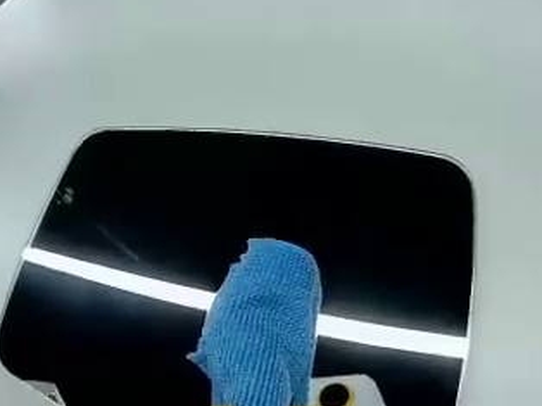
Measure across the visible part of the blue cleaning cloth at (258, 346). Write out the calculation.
Real size ≈ 3.6 cm
Edge pixels: (204, 325), (312, 368)
Size in pixels = √((312 − 204)² + (368 − 325)²) = 116 px
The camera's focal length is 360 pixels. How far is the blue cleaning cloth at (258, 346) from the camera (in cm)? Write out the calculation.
Distance = focal length × real size ÷ size in pixels = 360 × 3.6 ÷ 116 = 11.2 cm
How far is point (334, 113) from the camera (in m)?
0.180
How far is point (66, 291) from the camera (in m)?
0.170
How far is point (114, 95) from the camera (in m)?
0.232
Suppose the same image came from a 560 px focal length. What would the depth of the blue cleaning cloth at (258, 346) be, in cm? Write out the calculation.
Distance = focal length × real size ÷ size in pixels = 560 × 3.6 ÷ 116 = 17.4 cm
